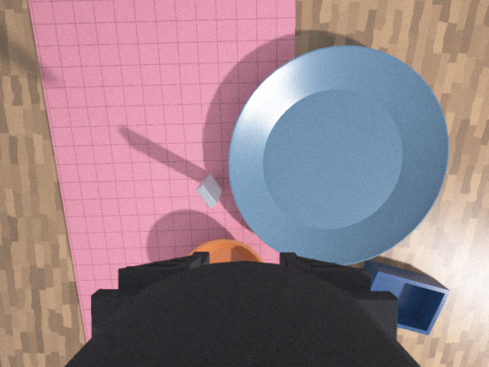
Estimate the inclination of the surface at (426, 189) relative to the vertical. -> 63 deg
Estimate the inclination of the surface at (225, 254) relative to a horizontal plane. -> 0 deg
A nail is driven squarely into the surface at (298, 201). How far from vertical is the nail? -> 0 deg
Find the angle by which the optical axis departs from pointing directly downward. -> 11 deg
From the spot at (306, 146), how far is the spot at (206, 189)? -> 5 inches
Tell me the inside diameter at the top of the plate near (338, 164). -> 8 inches
